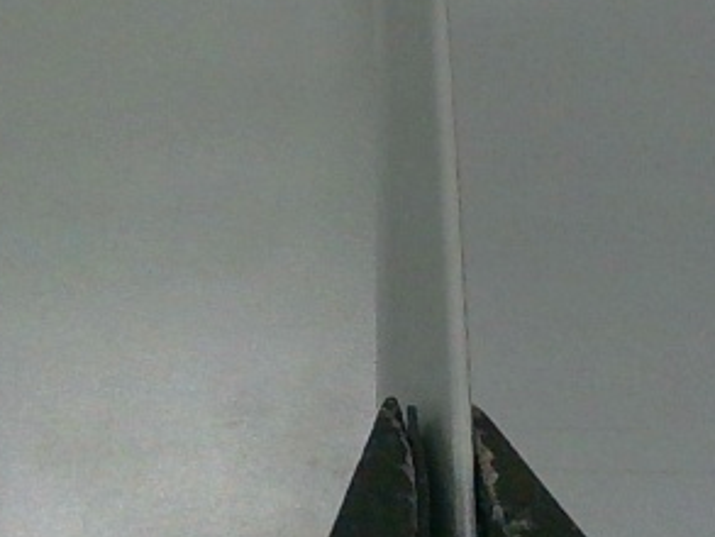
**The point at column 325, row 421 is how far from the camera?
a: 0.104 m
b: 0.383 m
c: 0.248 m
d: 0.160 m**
a: 0.104 m

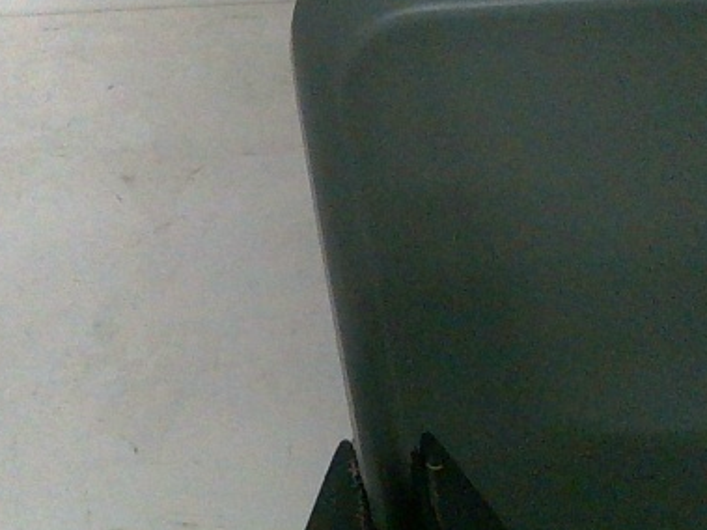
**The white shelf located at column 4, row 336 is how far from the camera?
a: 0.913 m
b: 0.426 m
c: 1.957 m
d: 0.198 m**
d: 0.198 m

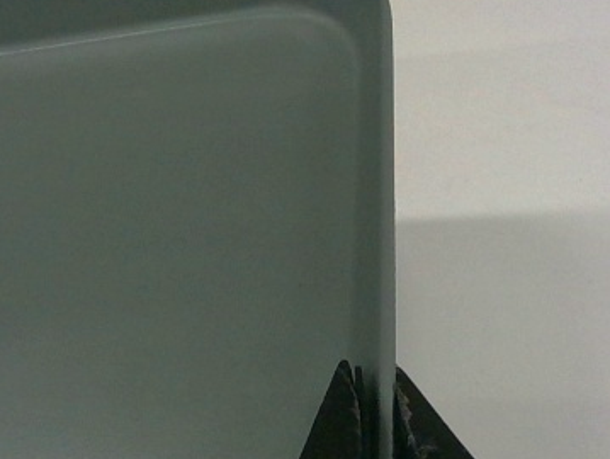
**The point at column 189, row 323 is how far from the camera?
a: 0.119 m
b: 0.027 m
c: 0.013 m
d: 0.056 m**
a: 0.119 m

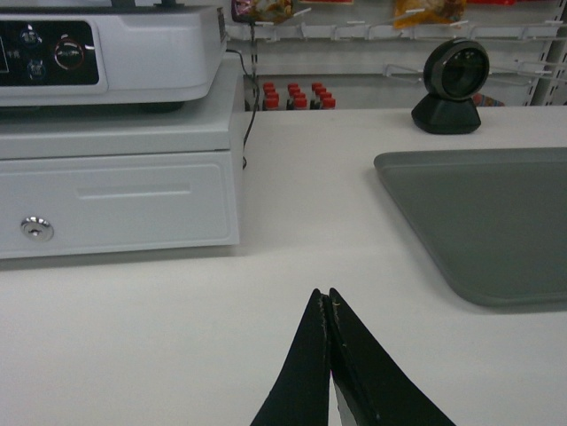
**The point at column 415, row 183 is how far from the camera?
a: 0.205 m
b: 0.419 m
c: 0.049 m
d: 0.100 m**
b: 0.419 m

